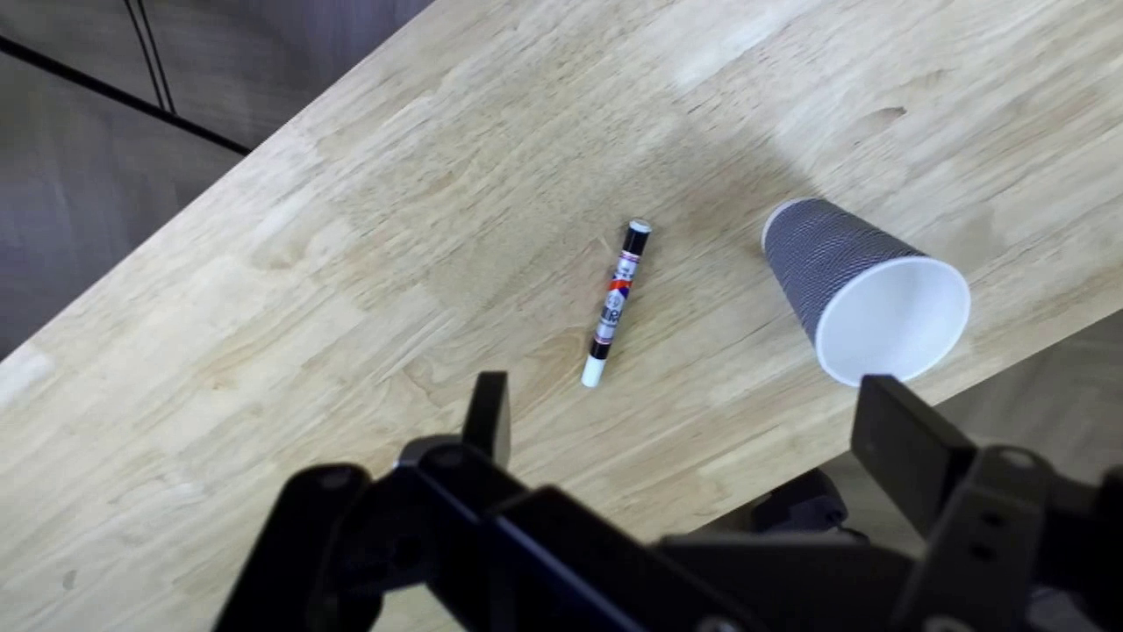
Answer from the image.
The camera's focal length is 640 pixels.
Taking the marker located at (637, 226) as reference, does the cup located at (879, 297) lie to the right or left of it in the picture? right
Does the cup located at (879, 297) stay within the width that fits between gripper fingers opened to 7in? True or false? true
